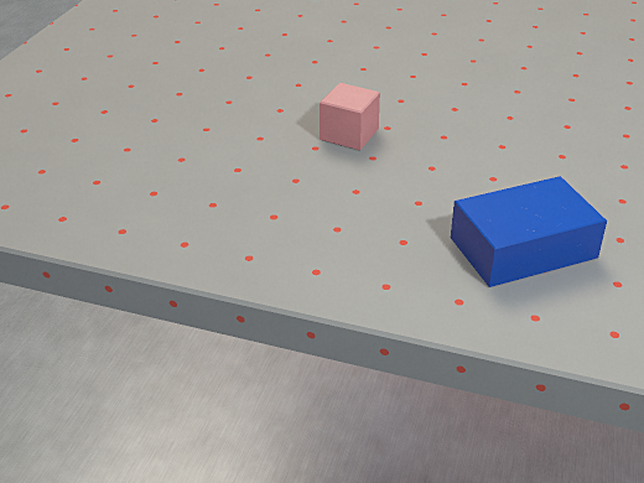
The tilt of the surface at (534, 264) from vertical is 0 degrees.
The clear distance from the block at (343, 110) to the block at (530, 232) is 4.2 in.
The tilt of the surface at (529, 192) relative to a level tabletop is 0 degrees.
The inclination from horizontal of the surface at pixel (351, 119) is 90 degrees.
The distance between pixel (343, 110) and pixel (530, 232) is 6.5 in.
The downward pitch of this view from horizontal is 39 degrees.
